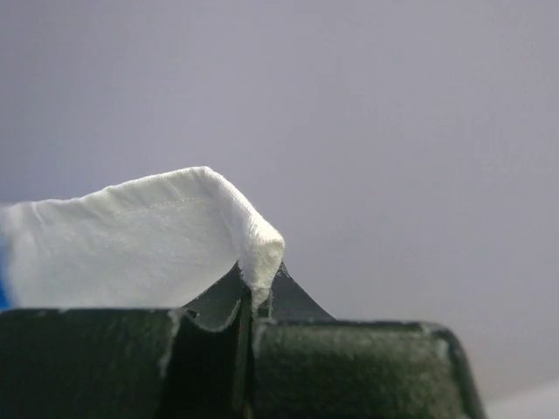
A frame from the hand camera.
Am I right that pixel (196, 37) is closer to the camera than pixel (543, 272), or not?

Yep.

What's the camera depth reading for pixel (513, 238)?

Approximately 18.7 inches.

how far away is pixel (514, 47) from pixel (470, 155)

Approximately 4.5 inches.

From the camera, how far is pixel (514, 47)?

Approximately 13.5 inches.

